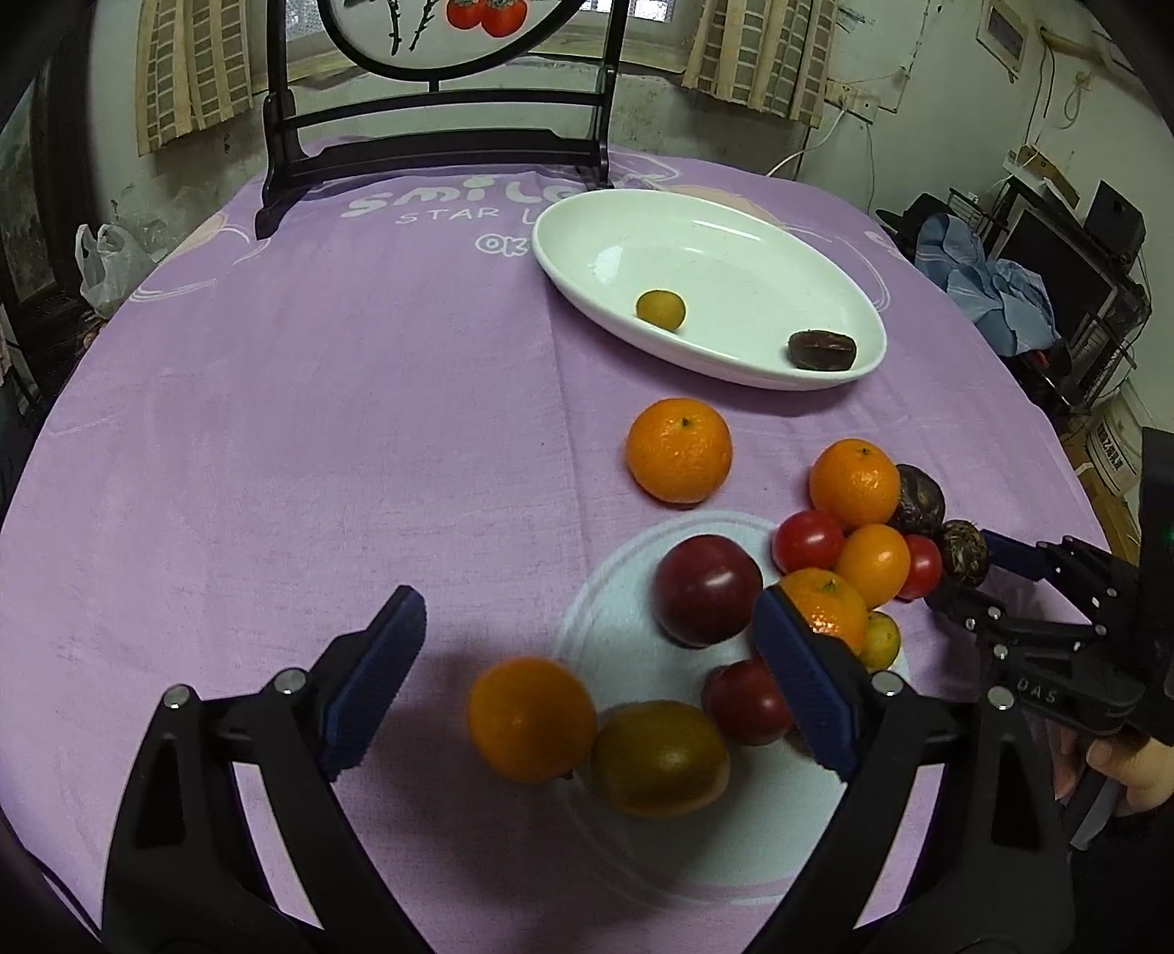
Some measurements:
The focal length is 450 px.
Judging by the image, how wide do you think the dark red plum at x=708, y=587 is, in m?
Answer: Approx. 0.038 m
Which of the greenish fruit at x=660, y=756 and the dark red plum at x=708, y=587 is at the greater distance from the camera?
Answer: The dark red plum
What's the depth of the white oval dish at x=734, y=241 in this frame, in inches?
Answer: Approx. 13.5 in
